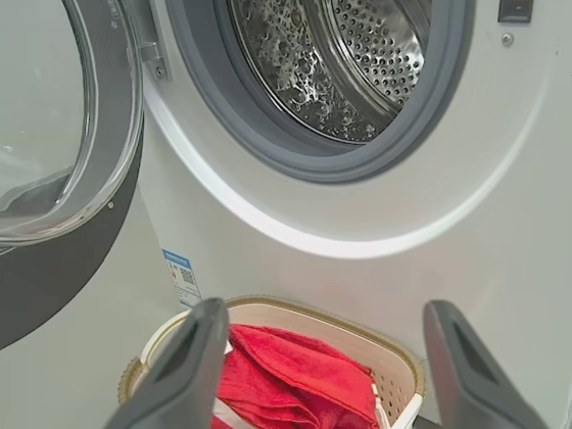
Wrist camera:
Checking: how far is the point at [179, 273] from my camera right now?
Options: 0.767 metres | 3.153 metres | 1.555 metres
0.767 metres
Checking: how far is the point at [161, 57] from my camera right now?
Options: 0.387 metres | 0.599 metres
0.599 metres
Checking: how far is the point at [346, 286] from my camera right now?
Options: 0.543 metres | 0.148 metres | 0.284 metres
0.543 metres
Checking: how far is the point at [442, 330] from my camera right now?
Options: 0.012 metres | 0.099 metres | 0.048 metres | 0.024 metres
0.099 metres
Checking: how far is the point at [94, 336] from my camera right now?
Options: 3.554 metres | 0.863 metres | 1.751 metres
0.863 metres
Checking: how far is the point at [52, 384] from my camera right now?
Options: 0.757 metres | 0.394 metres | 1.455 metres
0.757 metres
